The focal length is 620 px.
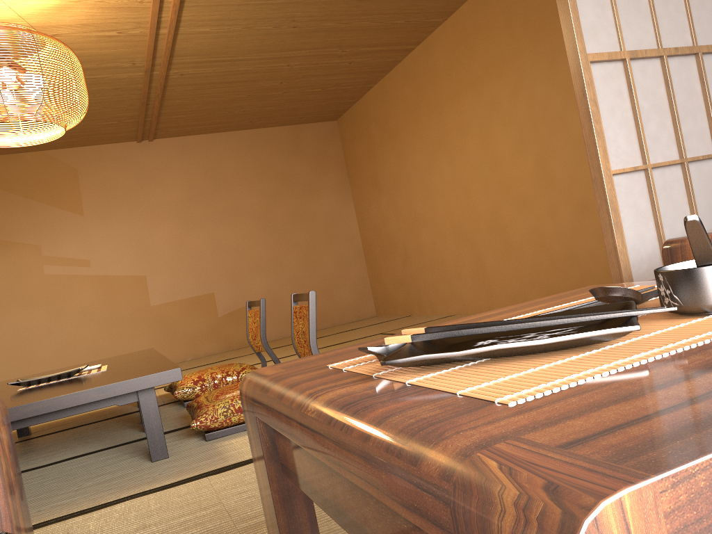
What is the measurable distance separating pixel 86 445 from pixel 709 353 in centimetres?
329

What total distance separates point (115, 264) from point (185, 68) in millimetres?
2561

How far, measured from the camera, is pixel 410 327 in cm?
564

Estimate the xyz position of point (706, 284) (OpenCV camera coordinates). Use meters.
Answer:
(0.25, 0.00, 0.44)

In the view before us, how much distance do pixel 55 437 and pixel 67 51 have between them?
2.19 metres

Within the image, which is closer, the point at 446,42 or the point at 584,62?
the point at 584,62

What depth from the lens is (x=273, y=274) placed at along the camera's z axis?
23.9 feet

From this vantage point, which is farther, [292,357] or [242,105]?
[242,105]

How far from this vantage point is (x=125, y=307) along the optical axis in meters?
6.67

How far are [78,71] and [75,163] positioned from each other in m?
3.59

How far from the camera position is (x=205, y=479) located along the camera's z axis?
6.86 feet

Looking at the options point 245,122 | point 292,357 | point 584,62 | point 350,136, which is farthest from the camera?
point 350,136

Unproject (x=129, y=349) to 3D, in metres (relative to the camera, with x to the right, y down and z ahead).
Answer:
(-2.45, 0.76, 6.66)

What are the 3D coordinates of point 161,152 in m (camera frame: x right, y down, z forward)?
(-2.18, -1.42, 6.91)

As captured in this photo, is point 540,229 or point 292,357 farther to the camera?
point 292,357

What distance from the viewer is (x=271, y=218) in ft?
24.0

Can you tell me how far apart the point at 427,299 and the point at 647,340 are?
6.00 m

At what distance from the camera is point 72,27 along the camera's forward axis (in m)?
3.97

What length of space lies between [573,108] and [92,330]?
17.0ft

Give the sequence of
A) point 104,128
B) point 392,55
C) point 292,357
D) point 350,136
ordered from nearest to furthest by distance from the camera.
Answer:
point 292,357 → point 392,55 → point 104,128 → point 350,136

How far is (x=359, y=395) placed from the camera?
427 millimetres

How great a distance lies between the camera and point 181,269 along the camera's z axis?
691 centimetres

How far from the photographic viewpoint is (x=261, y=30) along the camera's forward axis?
15.1 ft
